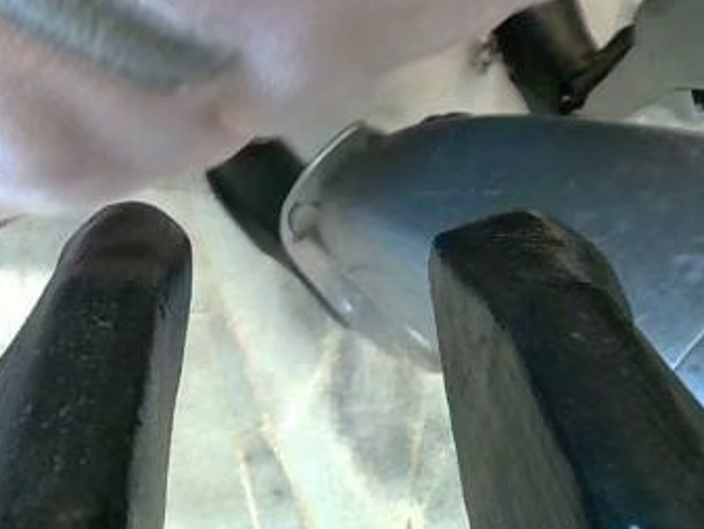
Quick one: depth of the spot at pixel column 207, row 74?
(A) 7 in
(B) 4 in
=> B
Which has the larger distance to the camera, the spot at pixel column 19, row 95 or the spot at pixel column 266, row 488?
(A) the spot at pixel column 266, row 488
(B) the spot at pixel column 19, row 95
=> A
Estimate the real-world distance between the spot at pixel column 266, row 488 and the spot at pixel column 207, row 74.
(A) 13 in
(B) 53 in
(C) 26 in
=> C
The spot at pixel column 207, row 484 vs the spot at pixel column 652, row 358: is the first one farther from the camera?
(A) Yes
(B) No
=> A
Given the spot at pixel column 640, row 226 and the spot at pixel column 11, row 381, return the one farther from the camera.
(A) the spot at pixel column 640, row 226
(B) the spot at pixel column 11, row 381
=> A
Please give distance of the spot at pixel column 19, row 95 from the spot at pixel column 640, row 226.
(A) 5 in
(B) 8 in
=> A
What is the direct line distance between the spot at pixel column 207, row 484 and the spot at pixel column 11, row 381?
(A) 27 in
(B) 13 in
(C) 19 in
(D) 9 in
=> A
